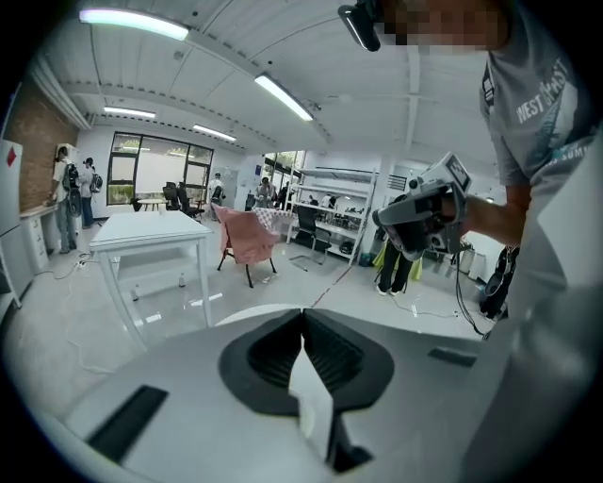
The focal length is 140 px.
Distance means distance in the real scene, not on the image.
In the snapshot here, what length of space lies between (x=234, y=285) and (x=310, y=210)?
168.4 cm

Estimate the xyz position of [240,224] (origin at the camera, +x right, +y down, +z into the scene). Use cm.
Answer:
(-59.2, -15.5, 126.3)

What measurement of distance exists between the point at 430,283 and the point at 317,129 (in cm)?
427.3

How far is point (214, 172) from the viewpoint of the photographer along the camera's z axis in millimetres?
4263

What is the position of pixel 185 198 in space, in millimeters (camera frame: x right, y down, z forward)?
(-2800, -1015, 2706)

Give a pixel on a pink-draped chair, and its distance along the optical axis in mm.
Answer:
(247, 238), 1358 mm

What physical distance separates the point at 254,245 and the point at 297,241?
3.119ft

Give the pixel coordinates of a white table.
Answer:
(155, 232)

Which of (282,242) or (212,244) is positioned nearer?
(212,244)

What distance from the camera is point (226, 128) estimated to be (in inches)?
111.62

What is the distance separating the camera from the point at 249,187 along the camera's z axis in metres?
5.589

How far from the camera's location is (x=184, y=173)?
12.171 ft

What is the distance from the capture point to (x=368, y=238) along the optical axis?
3.043 meters

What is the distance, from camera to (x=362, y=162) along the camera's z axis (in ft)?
20.151

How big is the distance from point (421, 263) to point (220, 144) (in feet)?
21.986

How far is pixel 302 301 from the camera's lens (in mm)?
1488

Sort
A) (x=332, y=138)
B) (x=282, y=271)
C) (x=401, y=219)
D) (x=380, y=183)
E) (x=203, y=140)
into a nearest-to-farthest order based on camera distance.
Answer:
(x=401, y=219) → (x=282, y=271) → (x=380, y=183) → (x=332, y=138) → (x=203, y=140)

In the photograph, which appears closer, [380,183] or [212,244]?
[212,244]

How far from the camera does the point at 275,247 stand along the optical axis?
293.9cm
